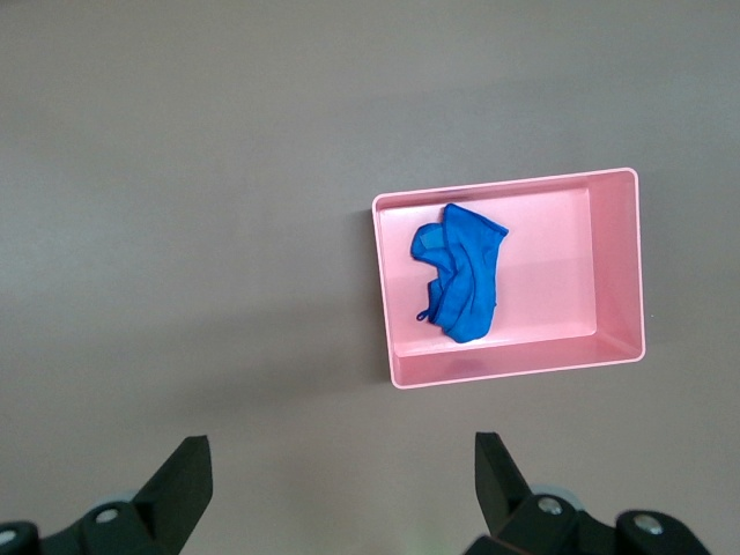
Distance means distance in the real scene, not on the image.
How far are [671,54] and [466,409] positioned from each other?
57.5cm

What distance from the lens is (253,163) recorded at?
623mm

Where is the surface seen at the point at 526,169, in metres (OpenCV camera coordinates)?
(0.216, -0.154, 0.626)

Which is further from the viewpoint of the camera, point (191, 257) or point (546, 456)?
point (546, 456)

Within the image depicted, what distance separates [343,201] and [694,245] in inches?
20.04

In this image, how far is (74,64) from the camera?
23.85 inches

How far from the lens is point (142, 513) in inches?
4.42

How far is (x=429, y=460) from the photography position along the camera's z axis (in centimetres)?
68.0

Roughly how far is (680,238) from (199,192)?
2.267 ft

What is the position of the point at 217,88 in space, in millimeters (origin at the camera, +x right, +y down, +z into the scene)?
(-213, -262, 611)

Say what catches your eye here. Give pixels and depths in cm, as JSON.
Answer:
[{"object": "bin", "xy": [612, 271], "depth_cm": 59.7}, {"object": "rag", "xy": [461, 271], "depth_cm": 60.8}]

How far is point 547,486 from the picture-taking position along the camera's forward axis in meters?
0.684

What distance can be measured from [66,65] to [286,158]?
324mm

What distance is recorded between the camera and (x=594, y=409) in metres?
0.671

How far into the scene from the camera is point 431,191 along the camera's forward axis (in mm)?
548

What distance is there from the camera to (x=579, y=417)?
67.3cm

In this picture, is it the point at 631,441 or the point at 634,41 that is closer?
the point at 634,41
